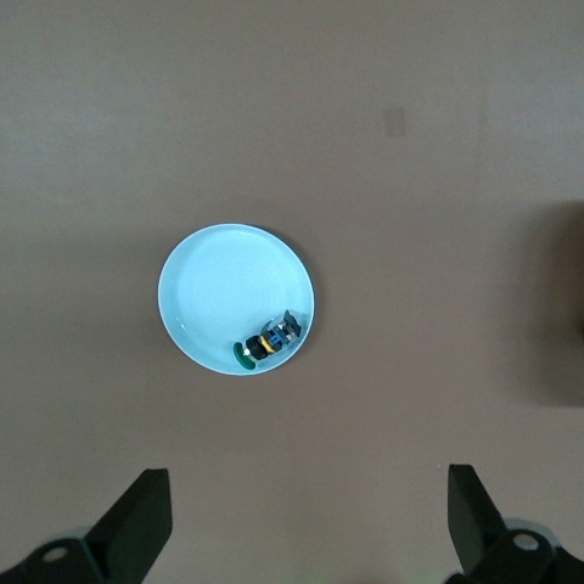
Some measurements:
Relative to the hand, does the round pale blue plate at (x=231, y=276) fall on the left or right? Left.
Say whether I should move up or down, in my camera's view, to point at the round pale blue plate. Up.
Guess how far the round pale blue plate is from the lens. 56.4cm.
